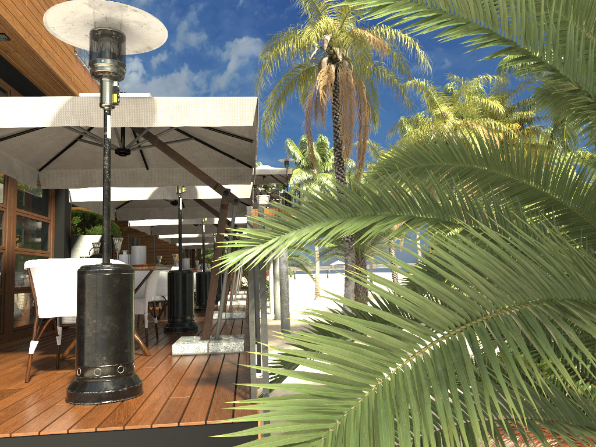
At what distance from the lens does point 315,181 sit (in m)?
49.8

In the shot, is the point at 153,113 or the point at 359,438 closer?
the point at 359,438

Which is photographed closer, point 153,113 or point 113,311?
point 113,311

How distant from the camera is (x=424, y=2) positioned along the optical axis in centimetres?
210

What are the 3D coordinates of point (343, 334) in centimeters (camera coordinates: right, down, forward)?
(10, 26, 113)

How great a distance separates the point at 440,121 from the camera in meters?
18.4

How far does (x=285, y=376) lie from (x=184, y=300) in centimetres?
317

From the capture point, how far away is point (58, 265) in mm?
3345

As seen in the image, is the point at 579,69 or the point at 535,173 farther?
the point at 535,173

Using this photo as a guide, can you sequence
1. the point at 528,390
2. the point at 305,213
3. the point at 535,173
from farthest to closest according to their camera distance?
the point at 535,173, the point at 305,213, the point at 528,390

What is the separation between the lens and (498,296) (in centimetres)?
132

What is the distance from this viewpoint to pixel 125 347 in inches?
111

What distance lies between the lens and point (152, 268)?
4059mm

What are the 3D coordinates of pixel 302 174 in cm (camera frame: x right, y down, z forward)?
(46, -360, 4796)

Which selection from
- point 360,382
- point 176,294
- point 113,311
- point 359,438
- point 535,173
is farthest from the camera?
point 176,294

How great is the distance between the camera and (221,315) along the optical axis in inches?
180

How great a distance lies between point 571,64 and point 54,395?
3.11 meters

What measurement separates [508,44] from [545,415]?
4.73 feet

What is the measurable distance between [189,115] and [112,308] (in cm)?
143

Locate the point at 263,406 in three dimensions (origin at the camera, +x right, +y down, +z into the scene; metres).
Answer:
(-0.07, 0.37, 1.00)

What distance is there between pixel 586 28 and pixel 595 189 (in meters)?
0.88

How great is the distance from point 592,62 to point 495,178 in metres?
1.12

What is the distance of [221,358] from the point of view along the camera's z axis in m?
3.99
